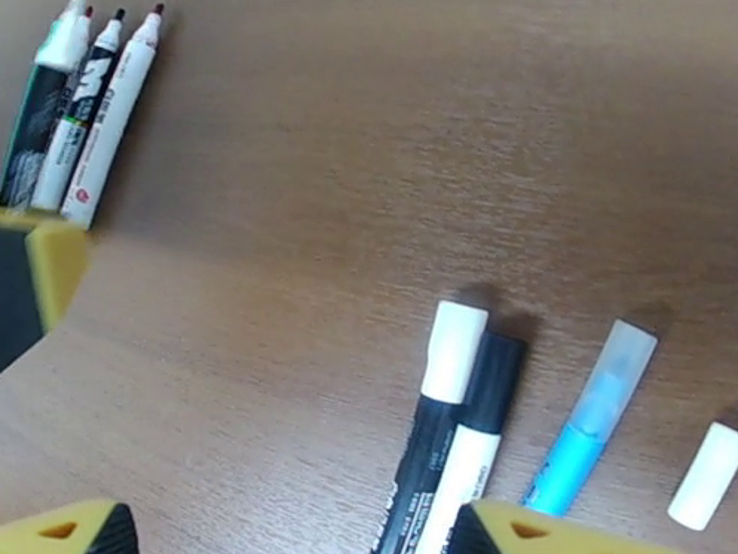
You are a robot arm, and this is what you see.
Operator: Does the blue pen at pixel (627, 351) appear to the right of the jaws? Return a boolean.
Robot: true
Operator: In this wrist camera shot, should the black cap at pixel (499, 354) be moved to the right or to the left to line up with the gripper?
Robot: left
